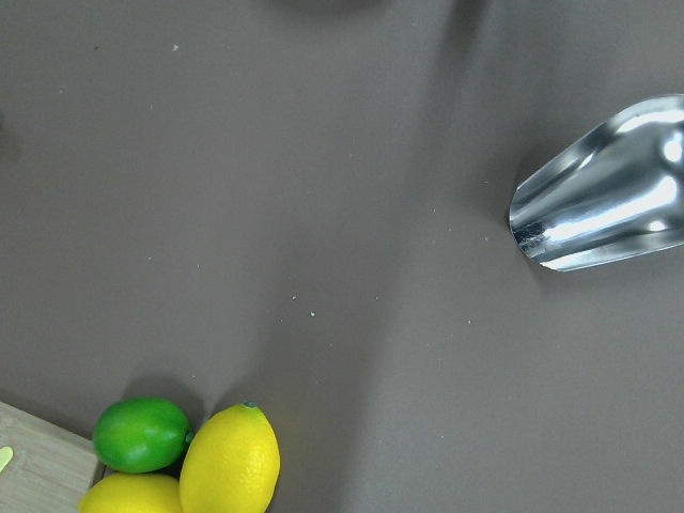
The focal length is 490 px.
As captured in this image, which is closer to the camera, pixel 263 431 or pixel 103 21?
pixel 263 431

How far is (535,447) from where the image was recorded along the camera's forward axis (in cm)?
35.9

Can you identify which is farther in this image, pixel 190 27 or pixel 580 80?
pixel 190 27

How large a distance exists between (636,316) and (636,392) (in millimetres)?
54

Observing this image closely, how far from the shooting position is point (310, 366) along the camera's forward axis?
1.254 ft

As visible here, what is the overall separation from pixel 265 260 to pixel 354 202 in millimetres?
84

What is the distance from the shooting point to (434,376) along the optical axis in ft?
1.215

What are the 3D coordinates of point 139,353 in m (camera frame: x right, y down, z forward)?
(-0.165, 0.080, 0.400)

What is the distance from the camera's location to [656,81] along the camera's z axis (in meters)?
0.361

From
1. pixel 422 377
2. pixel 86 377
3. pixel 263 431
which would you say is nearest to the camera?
pixel 263 431

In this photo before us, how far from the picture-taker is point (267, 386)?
0.385 meters

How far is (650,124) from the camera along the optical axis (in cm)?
33.2

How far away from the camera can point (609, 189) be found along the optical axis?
13.43 inches

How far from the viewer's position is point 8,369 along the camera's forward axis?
16.30 inches

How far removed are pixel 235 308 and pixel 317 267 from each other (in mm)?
73

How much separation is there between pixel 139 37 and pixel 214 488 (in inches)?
14.14

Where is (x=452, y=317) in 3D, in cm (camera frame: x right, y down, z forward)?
(8.2, 4.7, 37.1)

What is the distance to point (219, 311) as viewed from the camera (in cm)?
39.3

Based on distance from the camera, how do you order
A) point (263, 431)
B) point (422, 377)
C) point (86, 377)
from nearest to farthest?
point (263, 431), point (422, 377), point (86, 377)

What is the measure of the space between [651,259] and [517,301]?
0.099 m

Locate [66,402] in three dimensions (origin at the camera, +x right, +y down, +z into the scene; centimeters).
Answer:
(-22.8, 12.1, 40.6)

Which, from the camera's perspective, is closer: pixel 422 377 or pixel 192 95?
pixel 422 377

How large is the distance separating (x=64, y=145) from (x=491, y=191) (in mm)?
353
